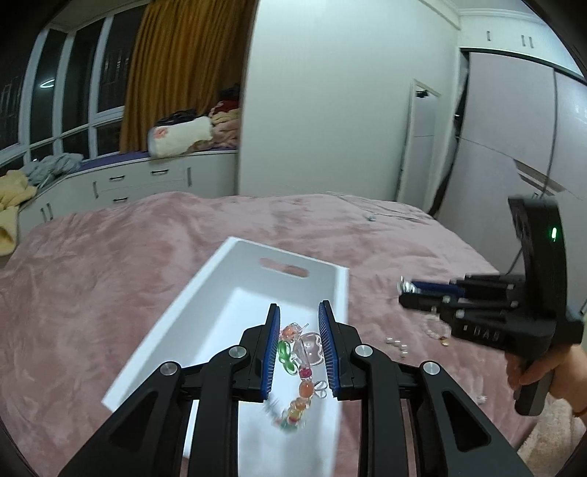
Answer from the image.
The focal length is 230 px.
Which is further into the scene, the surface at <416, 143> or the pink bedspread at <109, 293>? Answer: the surface at <416, 143>
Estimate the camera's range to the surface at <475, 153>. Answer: approximately 1.30 m
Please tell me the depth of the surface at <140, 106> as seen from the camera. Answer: approximately 1.24 m
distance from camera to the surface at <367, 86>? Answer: approximately 1.11 m
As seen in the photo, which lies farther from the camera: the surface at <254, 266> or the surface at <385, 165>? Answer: the surface at <385, 165>
